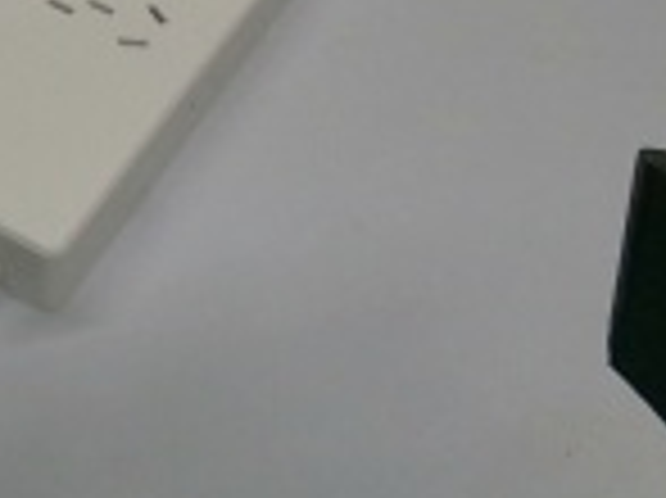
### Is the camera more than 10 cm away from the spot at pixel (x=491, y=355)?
yes

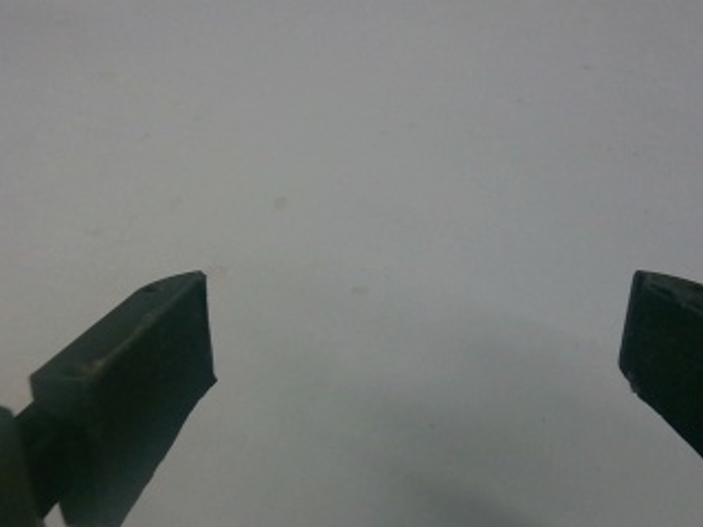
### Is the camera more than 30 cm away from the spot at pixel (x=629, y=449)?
no

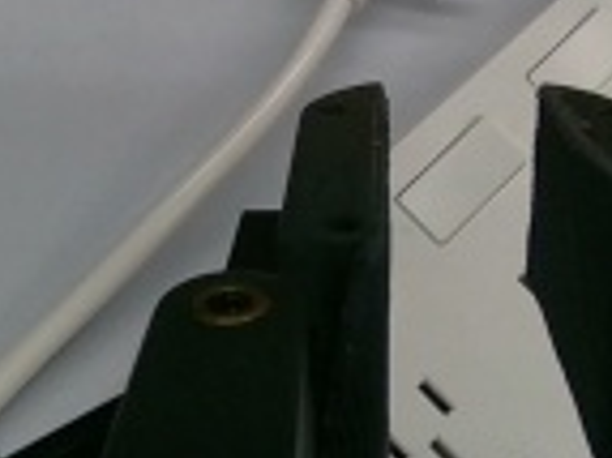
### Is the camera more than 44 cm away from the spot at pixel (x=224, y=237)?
no

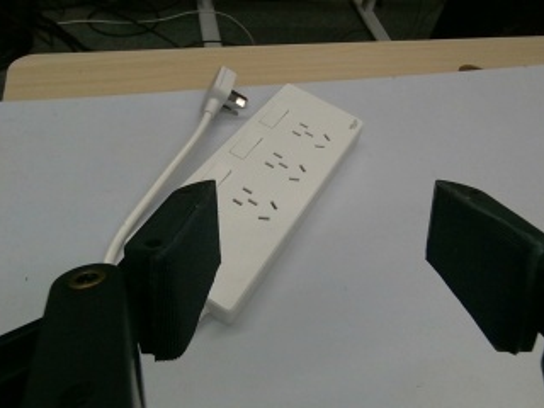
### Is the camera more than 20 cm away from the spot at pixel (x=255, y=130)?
yes

